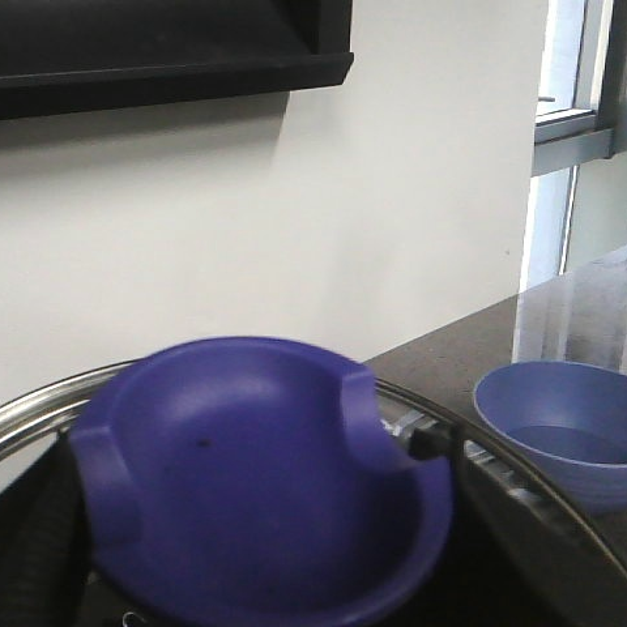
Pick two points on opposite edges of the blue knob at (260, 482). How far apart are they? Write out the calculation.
Real size ≈ 5.5 cm
Edges: (82, 482), (451, 482)
Apparent size = 451 - 82 = 369 px
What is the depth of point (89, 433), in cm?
9.9
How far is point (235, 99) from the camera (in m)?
0.508
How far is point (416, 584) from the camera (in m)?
0.086
